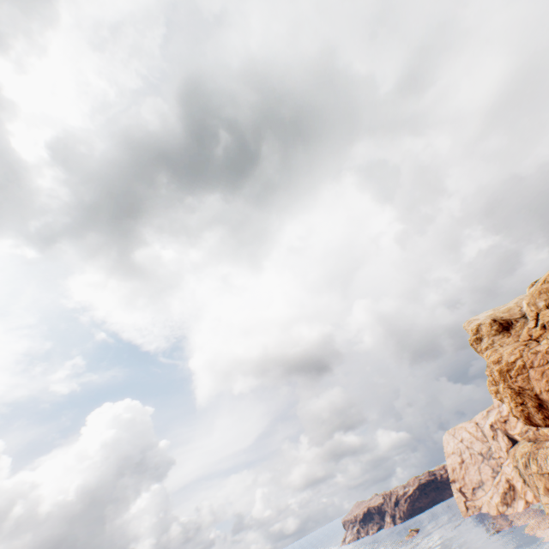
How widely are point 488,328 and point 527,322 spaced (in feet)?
21.3

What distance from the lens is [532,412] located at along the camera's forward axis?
46156mm

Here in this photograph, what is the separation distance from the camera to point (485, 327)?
198 ft

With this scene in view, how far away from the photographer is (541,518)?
79062 mm

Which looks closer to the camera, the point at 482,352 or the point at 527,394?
the point at 527,394

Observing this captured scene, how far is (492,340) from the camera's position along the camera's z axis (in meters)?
57.9

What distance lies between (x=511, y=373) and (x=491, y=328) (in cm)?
1386

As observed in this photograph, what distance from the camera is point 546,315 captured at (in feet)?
163

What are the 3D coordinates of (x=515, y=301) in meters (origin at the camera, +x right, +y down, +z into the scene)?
(55.01, 6.16, 62.53)

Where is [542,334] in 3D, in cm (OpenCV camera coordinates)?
(4712, 1063, 4825)

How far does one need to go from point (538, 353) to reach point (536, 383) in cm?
475

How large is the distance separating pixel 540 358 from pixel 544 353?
113 centimetres

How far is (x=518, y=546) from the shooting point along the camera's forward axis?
71.1 metres

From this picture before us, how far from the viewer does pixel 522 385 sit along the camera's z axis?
45812 mm

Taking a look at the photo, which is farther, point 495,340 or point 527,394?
point 495,340

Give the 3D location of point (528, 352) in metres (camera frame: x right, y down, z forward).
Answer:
(42.68, 13.03, 46.06)

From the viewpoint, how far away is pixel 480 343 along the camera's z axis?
199ft

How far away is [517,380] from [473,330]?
1697cm

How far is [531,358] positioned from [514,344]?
6849mm

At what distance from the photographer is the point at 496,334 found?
2277 inches
